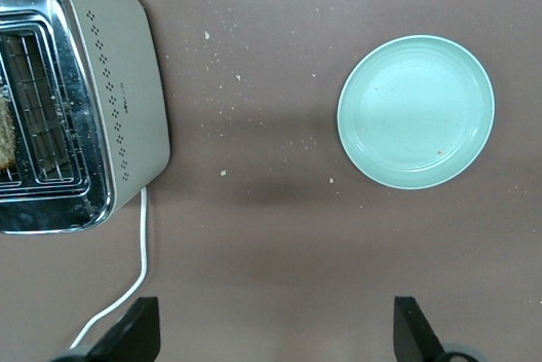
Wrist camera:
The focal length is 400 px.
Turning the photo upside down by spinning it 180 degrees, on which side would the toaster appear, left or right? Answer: right
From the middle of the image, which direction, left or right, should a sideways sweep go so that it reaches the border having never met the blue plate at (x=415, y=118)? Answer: left
